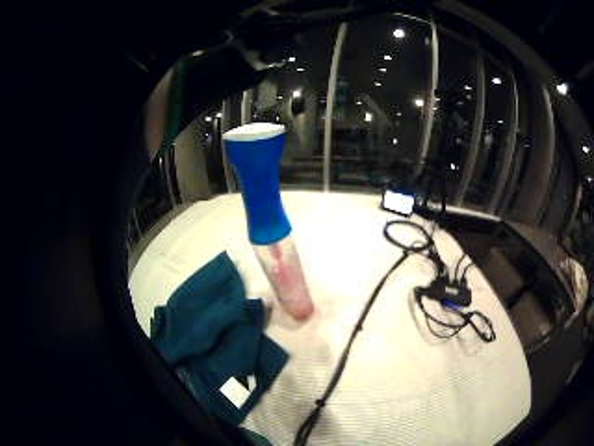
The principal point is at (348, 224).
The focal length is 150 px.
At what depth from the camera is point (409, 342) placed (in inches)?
7.20

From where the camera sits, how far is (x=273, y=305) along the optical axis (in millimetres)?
227

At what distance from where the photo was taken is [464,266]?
12.81 inches

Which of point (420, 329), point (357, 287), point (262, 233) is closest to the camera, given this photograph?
point (262, 233)

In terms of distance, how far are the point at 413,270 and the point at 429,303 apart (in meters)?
0.091

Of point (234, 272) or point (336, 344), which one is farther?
point (234, 272)

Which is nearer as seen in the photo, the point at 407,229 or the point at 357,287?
the point at 357,287

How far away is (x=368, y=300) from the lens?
253 millimetres

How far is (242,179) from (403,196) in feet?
1.654

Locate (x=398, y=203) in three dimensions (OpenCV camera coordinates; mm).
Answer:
(178, -77, 524)

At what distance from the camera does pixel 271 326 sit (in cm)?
19.4

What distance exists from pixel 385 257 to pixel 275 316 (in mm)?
267

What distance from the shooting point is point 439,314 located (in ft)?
0.725

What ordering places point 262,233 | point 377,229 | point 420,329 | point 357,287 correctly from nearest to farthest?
point 262,233 → point 420,329 → point 357,287 → point 377,229

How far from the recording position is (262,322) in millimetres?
189

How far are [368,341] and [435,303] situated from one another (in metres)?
0.150

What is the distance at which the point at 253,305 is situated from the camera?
0.669 feet

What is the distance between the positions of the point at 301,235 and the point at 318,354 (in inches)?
11.76

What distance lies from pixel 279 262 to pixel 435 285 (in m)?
0.290

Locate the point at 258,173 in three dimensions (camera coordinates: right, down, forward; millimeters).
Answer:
(-75, -43, 109)

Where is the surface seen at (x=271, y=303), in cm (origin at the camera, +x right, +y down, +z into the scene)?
(-13.8, 14.3, 22.9)

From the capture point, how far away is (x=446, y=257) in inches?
14.06

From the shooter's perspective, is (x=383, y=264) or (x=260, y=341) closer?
(x=260, y=341)
